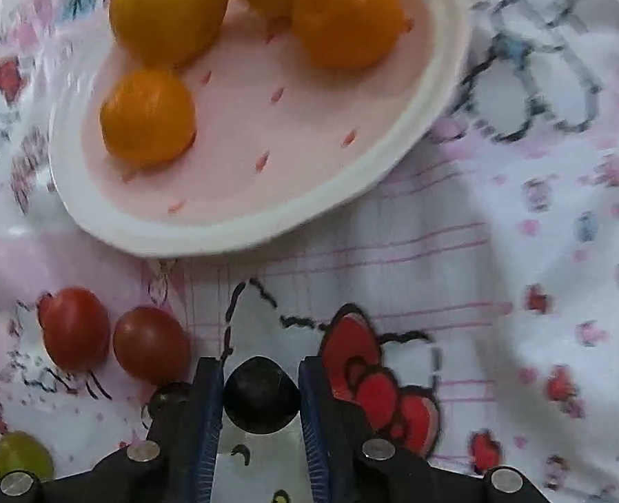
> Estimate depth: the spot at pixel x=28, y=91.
22.7 centimeters.
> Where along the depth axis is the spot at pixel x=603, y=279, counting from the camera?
10.6 centimeters.
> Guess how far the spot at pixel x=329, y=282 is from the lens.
14.4 centimeters.
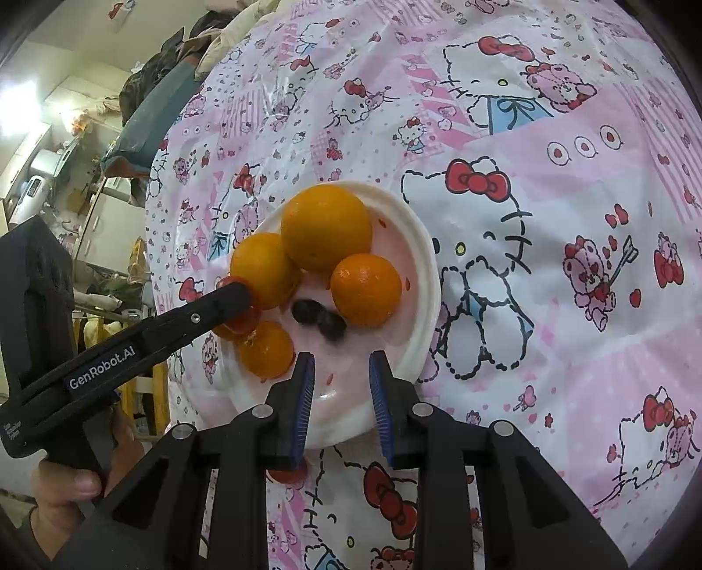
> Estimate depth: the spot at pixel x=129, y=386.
116.8 centimeters.
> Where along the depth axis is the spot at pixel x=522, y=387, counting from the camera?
10.4 centimeters.
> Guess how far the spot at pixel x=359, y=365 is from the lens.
17.2 centimeters.
